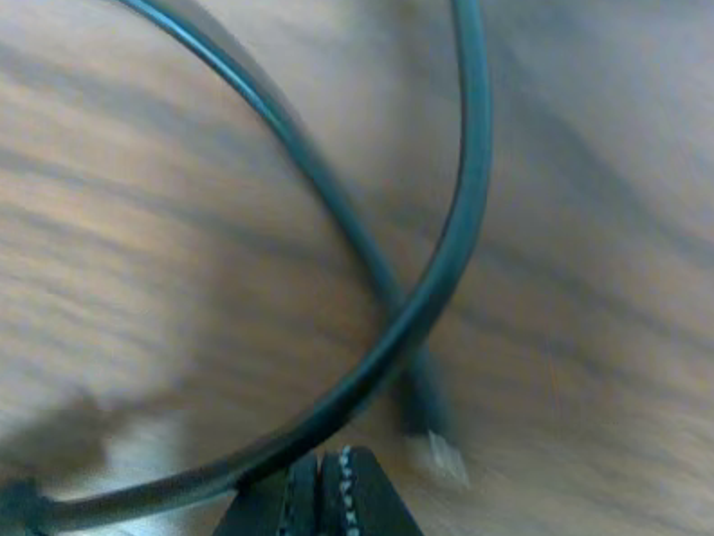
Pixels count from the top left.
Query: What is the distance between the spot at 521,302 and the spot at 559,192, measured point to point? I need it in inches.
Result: 1.0 in
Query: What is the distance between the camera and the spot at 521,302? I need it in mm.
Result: 126 mm
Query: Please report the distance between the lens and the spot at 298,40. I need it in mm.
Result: 134 mm
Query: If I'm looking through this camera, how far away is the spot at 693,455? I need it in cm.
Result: 12.2 cm
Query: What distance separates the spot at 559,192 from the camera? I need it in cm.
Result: 13.0 cm
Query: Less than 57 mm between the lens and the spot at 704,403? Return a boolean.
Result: False
